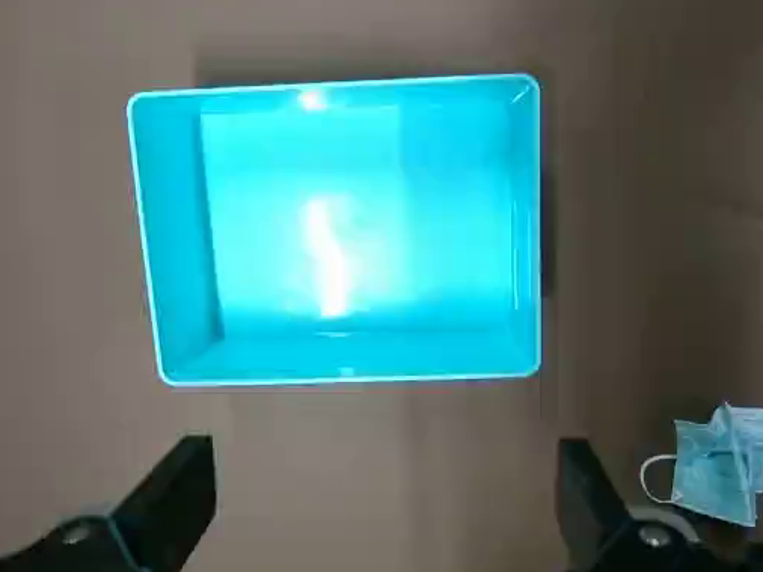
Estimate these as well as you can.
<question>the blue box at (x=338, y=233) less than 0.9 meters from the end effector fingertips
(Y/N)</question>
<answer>Y</answer>
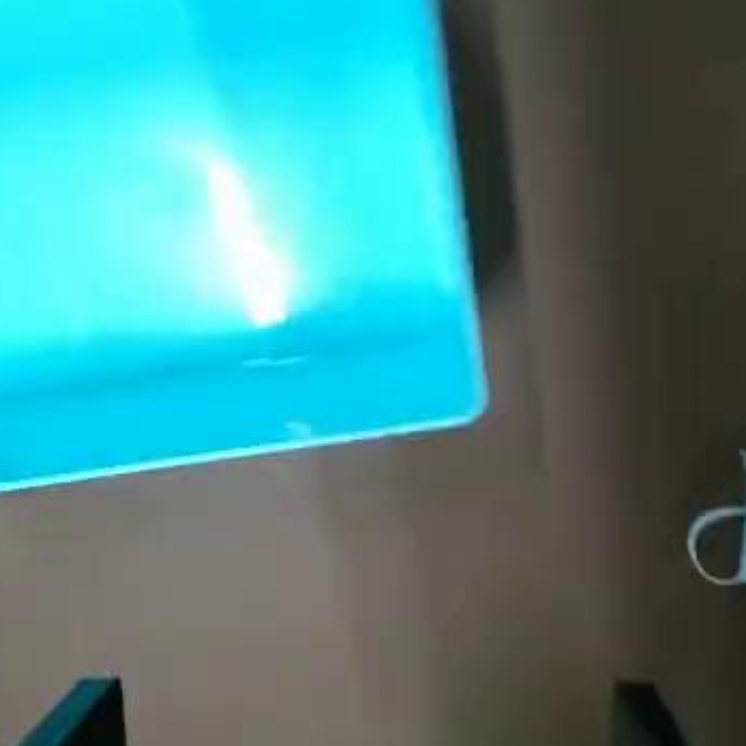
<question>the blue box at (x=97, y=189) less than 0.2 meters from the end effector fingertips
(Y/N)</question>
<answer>N</answer>
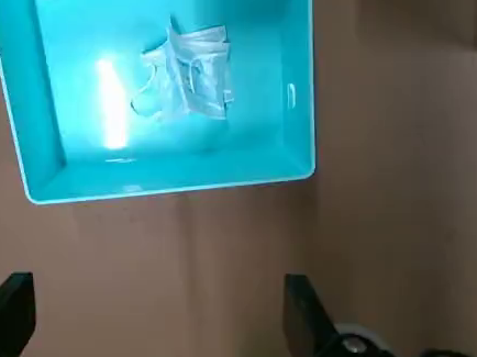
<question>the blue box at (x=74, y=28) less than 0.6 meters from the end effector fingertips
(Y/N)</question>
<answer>Y</answer>
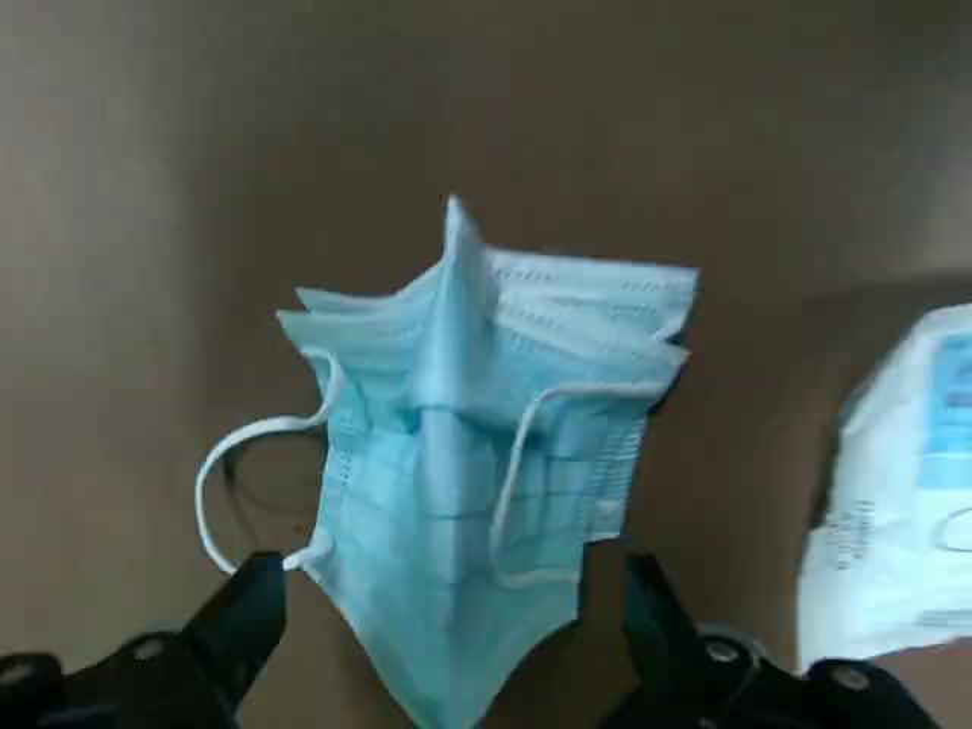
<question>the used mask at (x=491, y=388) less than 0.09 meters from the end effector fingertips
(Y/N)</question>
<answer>Y</answer>
